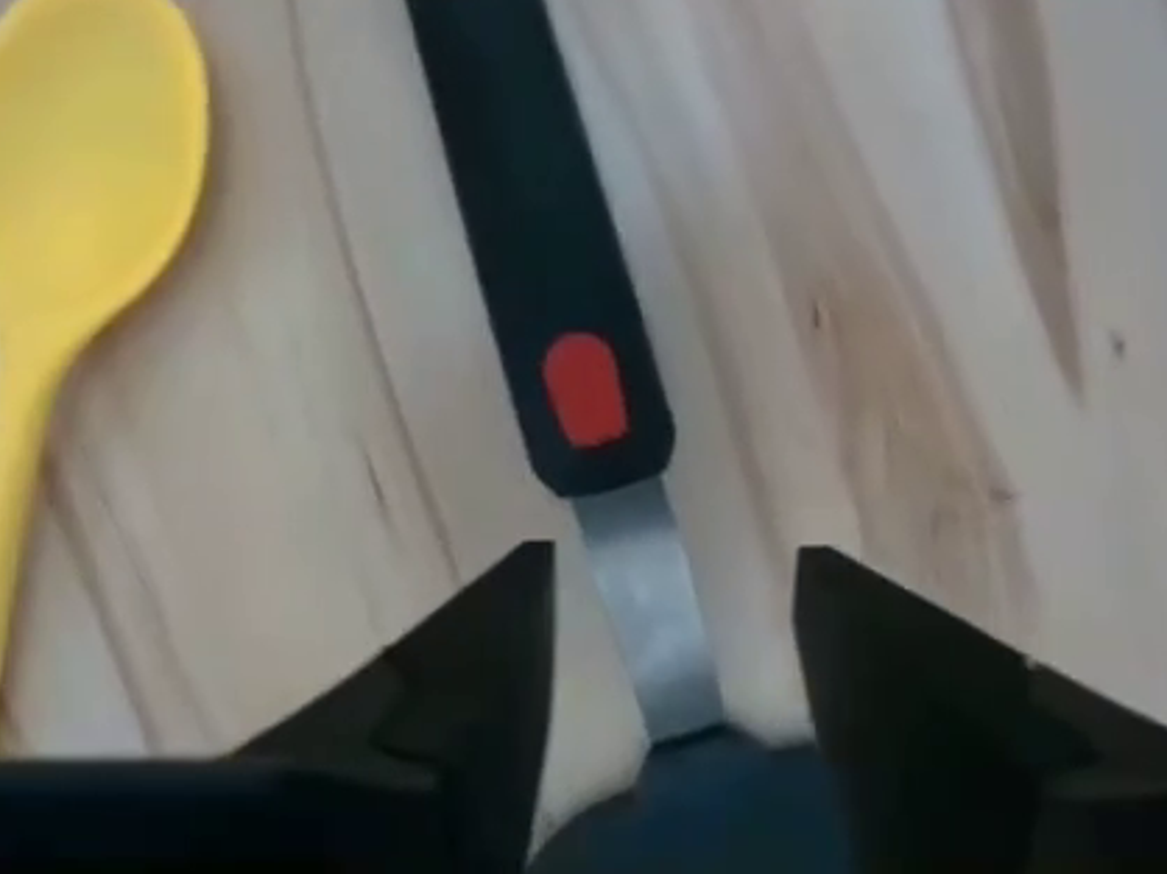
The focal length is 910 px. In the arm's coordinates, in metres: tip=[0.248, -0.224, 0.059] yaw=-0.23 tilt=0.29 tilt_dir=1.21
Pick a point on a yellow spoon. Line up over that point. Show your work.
Yellow spoon: pixel (79, 129)
Spot straight below the gripper: (633, 493)
Gap right in the image: about -0.100 m
Gap up in the image: about 0.067 m
Image right, in the arm's axes = (cos(yaw), sin(yaw)) = (cos(-0.23), sin(-0.23)) = (0.974, -0.228)
Image up, in the arm's axes = (-sin(yaw), cos(yaw)) = (0.228, 0.974)
Move = gap right * image right + gap up * image up = -0.100 * (0.974, -0.228) + 0.067 * (0.228, 0.974) = (-0.082, 0.088) m
Goal = tip + move = (0.248, -0.224) + (-0.082, 0.088) = (0.166, -0.136) m
Length of the move = sqrt((-0.082)^2 + 0.088^2) = 0.120 m
Lined up before moving (within 0.02 m)? 0.120 >= 0.02, so no
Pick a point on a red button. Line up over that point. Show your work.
Red button: pixel (582, 378)
Spot straight below the gripper: (633, 493)
Gap right in the image: about -0.011 m
Gap up in the image: about 0.023 m
Image right, in the arm's axes = (cos(yaw), sin(yaw)) = (cos(-0.23), sin(-0.23)) = (0.974, -0.228)
Image up, in the arm's axes = (-sin(yaw), cos(yaw)) = (0.228, 0.974)
Move = gap right * image right + gap up * image up = -0.011 * (0.974, -0.228) + 0.023 * (0.228, 0.974) = (-0.005, 0.025) m
Goal = tip + move = (0.248, -0.224) + (-0.005, 0.025) = (0.243, -0.199) m
Length of the move = sqrt((-0.005)^2 + 0.025^2) = 0.025 m
Lined up before moving (within 0.02 m)? 0.025 >= 0.02, so no
